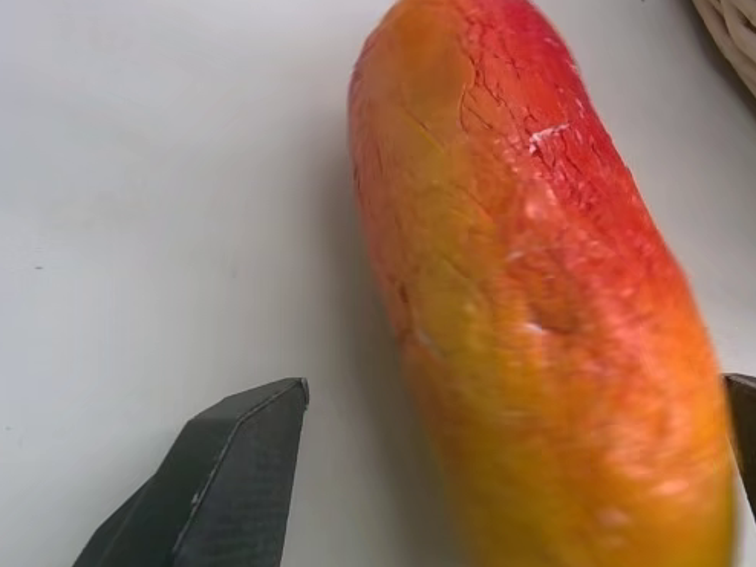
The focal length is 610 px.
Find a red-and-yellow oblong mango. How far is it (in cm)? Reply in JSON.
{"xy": [560, 367], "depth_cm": 7.1}
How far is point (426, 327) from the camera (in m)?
0.078
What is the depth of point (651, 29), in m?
0.169
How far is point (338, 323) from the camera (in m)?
0.113
